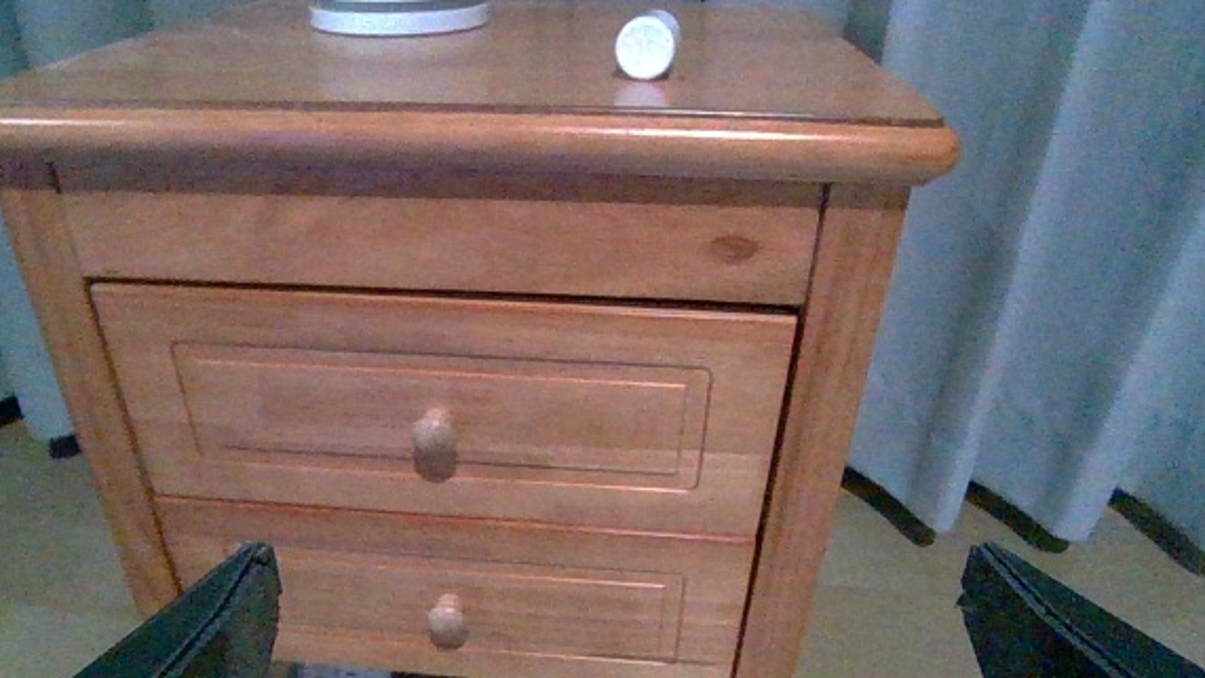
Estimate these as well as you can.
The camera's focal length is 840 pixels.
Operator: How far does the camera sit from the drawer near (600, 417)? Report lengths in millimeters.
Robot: 455
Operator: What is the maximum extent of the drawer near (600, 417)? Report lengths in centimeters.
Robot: 37.0
